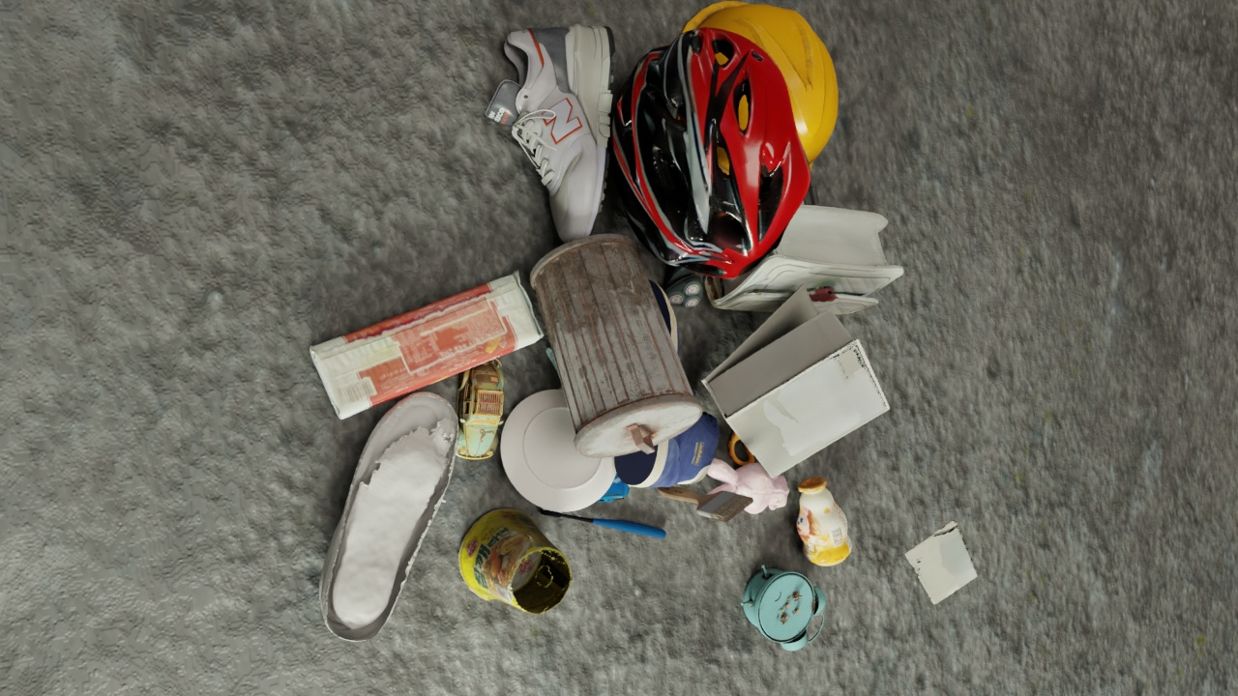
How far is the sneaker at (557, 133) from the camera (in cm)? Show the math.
Opposite edges: (579, 24), (561, 241)
True size across the view ≈ 22.8 cm
Apparent size = √((579 - 561)² + (241 - 24)²) = 218 px
Focal length ≈ 890 px
Distance from the camera = focal length · true size / apparent size = 890 · 22.8 / 218 = 93.1 cm
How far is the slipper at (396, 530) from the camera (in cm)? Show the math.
Opposite edges: (434, 392), (341, 638)
True size across the view ≈ 26.1 cm
Apparent size = √((434 - 341)² + (638 - 392)²) = 263 px
Distance from the camera = focal length · true size / apparent size = 890 · 26.1 / 263 = 88.3 cm
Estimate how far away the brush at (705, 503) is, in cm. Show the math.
Opposite edges: (657, 490), (752, 500)
True size across the view ≈ 10.7 cm
Apparent size = √((752 - 657)² + (500 - 490)²) = 96 px
Distance from the camera = focal length · true size / apparent size = 890 · 10.7 / 96 = 99.2 cm
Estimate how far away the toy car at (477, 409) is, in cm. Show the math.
Opposite edges: (480, 365), (480, 460)
True size across the view ≈ 10.0 cm
Apparent size = 460 - 365 = 95 px
Distance from the camera = focal length · true size / apparent size = 890 · 10.0 / 95 = 93.7 cm
